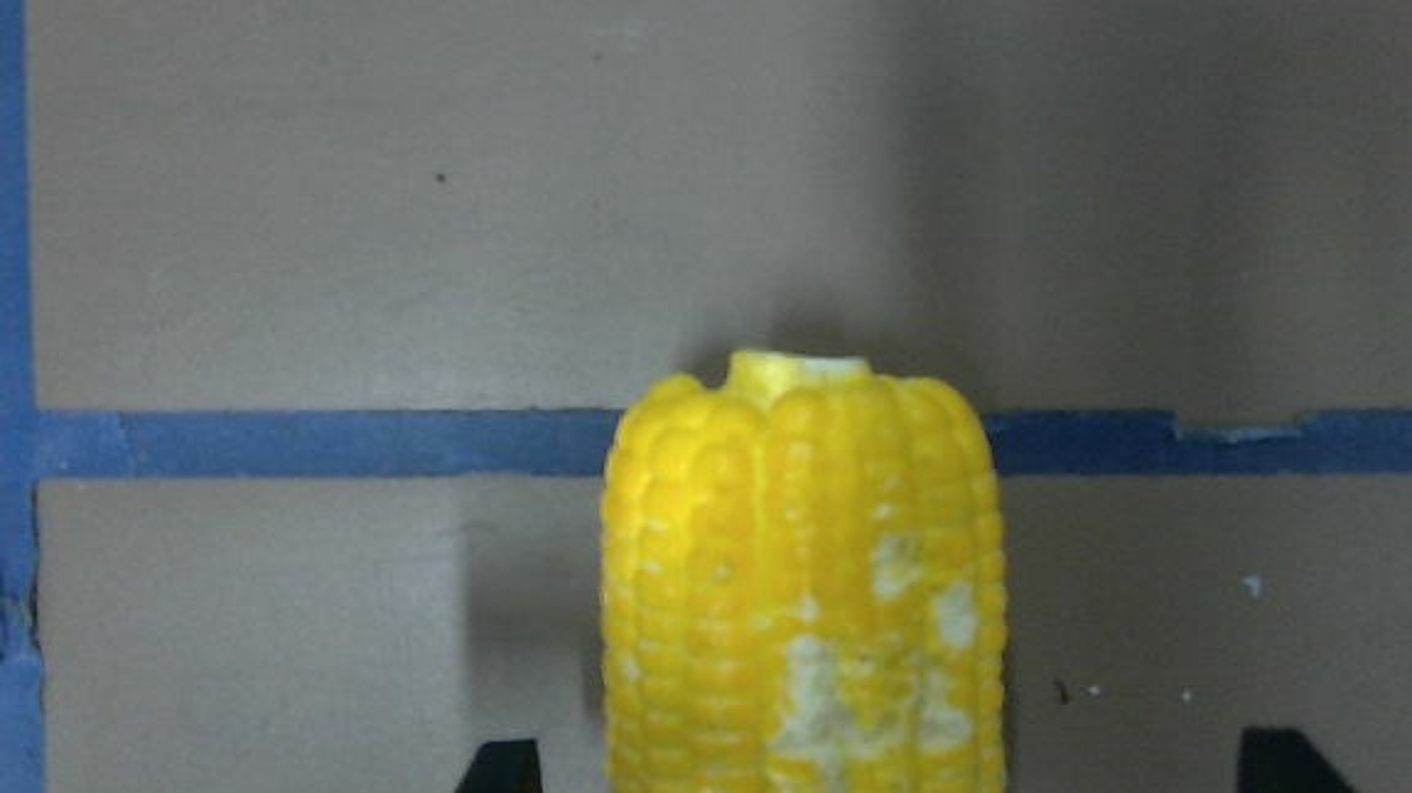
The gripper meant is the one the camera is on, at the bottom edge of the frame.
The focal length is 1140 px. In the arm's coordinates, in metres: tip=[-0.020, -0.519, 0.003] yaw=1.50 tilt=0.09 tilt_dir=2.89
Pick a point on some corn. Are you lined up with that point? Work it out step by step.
Corn: at (804, 546)
Spot straight below the gripper: (880, 762)
Gap right in the picture ≈ -0.011 m
Gap up in the picture ≈ 0.036 m
Picture right, in the arm's axes = (cos(yaw), sin(yaw)) = (cos(1.50), sin(1.50)) = (0.071, 0.997)
Picture up, in the arm's axes = (-sin(yaw), cos(yaw)) = (-0.997, 0.071)
Move = gap right × picture right + gap up × picture up = -0.011 × (0.071, 0.997) + 0.036 × (-0.997, 0.071) = (-0.037, -0.008) m
Goal = tip + move = (-0.020, -0.519) + (-0.037, -0.008) = (-0.057, -0.527) m
Length of the move = √((-0.037)² + (-0.008)²) = 0.038 m
Lined up (within 0.02 m)? 0.038 ≥ 0.02, so no
